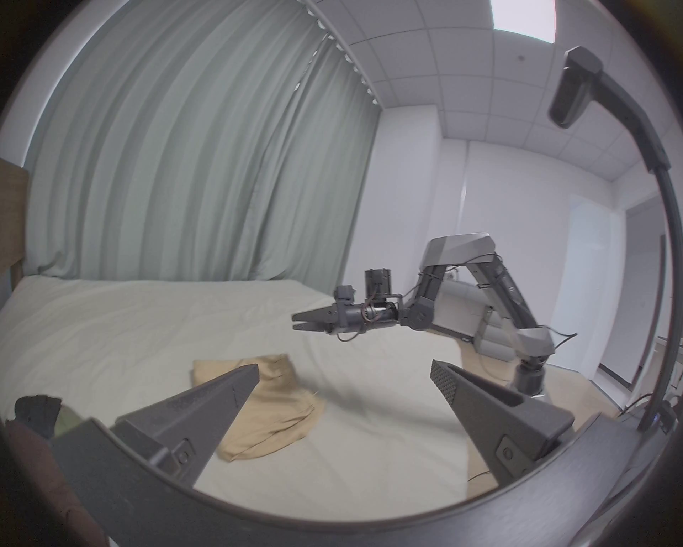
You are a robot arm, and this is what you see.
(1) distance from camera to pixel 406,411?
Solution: about 41.3 centimetres
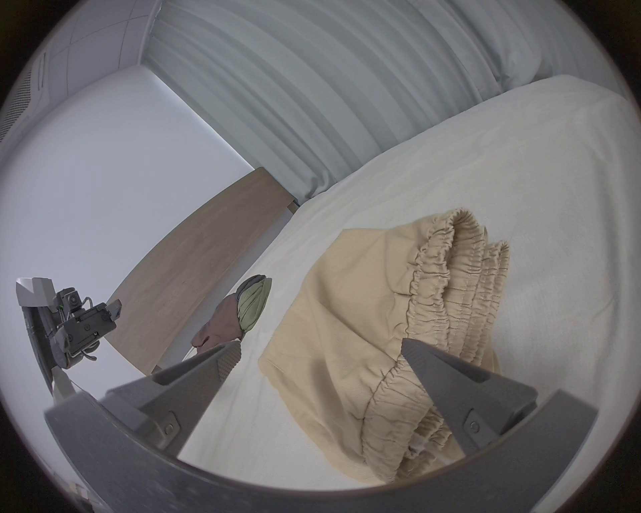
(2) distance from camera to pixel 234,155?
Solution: about 119.5 centimetres
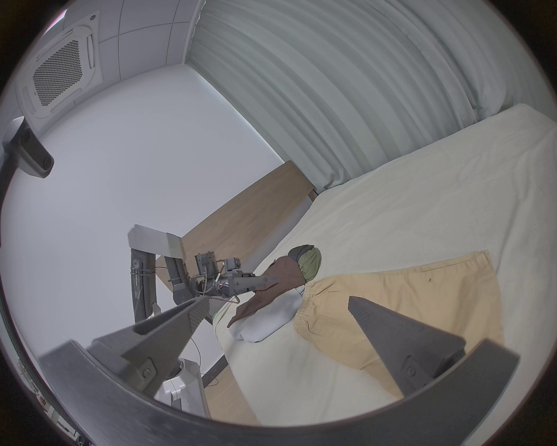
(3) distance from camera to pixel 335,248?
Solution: about 60.1 centimetres
